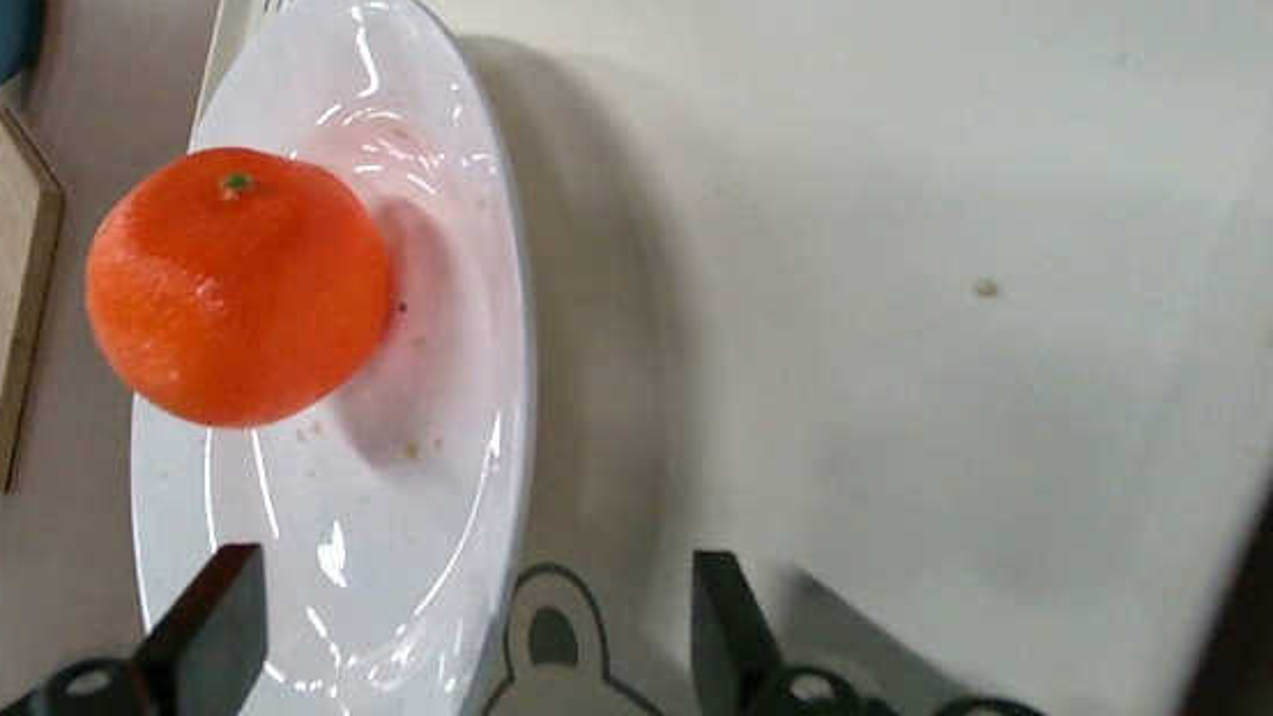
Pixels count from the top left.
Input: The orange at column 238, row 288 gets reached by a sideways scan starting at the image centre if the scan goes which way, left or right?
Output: left
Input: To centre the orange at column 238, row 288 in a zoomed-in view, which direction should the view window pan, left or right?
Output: left
